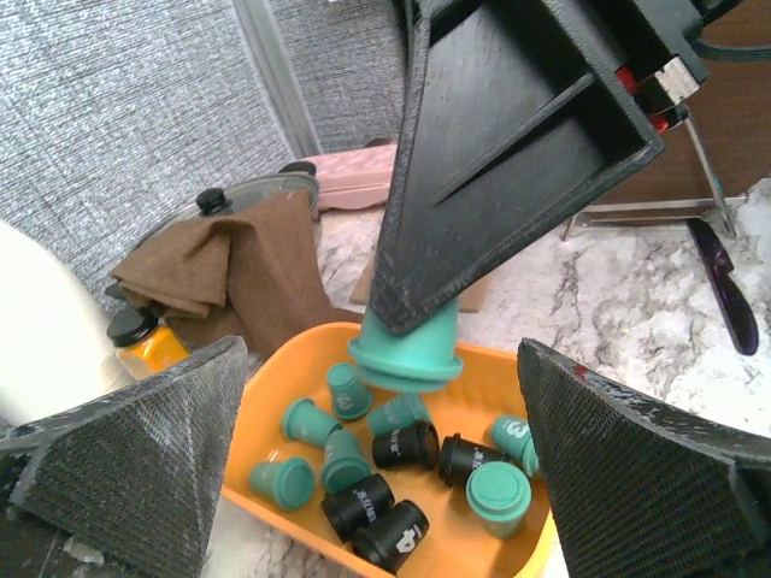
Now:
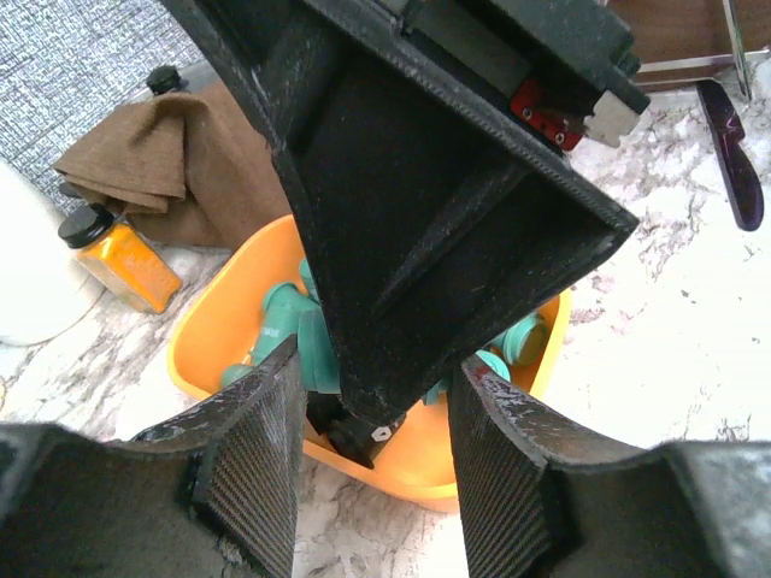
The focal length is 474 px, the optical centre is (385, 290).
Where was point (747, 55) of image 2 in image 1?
[727, 200]
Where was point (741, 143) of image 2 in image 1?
[731, 275]
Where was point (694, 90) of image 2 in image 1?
[684, 226]
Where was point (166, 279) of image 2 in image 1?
hidden
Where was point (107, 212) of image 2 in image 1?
[152, 315]
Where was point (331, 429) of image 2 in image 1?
[357, 537]
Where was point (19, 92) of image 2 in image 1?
[84, 205]
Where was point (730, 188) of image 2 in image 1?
[726, 314]
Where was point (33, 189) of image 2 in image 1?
[85, 291]
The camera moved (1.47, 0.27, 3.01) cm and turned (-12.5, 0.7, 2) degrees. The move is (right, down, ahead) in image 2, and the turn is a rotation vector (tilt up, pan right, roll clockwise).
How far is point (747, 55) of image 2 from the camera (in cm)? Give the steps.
Match in image 1: (727, 200)
Lens distortion: small
Without the rotation = (727, 200) rotated by (12.5, -0.7, -2) degrees = (737, 75)
Parallax in y = 75 - 55 = 20 px
Pixels from centre = 75 - 290 = -215 px
Depth = (focal length · move down - pixels from centre · move ahead) / parallax = (474 · 0.27 - (-215) · 3.01) / 20 = (127.98 - (-647.15)) / 20 = 775.13 / 20 = 38.8 cm
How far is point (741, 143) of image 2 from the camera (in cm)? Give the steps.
Match in image 1: (731, 275)
Lens distortion: small
Without the rotation = (731, 275) rotated by (12.5, -0.7, -2) degrees = (731, 157)
Parallax in y = 157 - 143 = 14 px
Pixels from centre = 157 - 290 = -133 px
Depth = (focal length · move down - pixels from centre · move ahead) / parallax = (474 · 0.27 - (-133) · 3.01) / 14 = (127.98 - (-400.33)) / 14 = 528.31 / 14 = 37.7 cm
